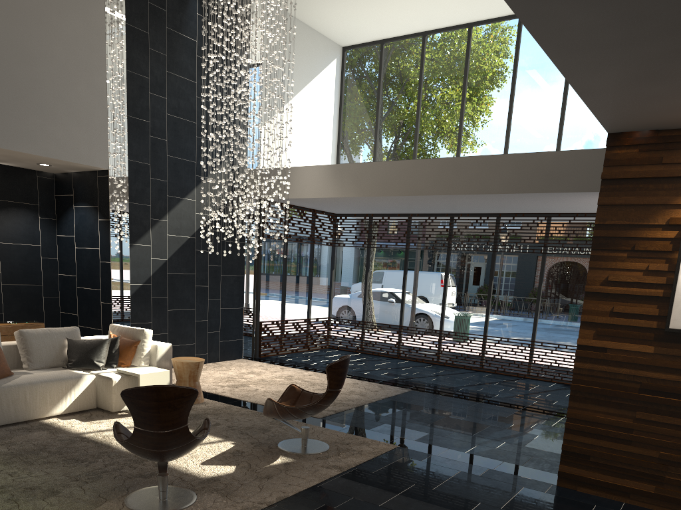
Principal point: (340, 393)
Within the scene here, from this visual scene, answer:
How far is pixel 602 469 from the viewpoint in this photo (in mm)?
4641

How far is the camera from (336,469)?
4.91 m

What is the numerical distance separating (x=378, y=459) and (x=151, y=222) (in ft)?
17.3

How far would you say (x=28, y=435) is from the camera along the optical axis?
533 cm

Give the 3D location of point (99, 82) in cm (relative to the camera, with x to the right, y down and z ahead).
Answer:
(-307, -395, 730)

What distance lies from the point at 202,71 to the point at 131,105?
1.06 meters

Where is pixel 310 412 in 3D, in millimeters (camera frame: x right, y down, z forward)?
(-275, 177, 5209)

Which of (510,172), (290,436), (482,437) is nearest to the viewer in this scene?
(290,436)

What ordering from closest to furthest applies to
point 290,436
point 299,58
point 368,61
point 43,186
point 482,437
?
point 290,436
point 482,437
point 43,186
point 299,58
point 368,61

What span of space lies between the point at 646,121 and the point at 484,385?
5576mm

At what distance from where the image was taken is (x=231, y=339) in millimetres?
10020

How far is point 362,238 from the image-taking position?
38.1 ft

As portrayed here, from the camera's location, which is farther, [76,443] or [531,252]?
[531,252]

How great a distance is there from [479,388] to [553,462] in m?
3.56

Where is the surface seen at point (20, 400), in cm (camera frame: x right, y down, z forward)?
(-312, 8, 558)

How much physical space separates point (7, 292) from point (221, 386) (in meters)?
3.30

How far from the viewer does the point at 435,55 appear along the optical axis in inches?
403

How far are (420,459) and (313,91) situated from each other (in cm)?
835

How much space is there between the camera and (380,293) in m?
11.6

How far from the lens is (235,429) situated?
5898mm

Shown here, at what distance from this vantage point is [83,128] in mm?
7222

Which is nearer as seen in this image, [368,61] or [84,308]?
[84,308]

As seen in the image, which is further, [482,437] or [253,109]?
[253,109]
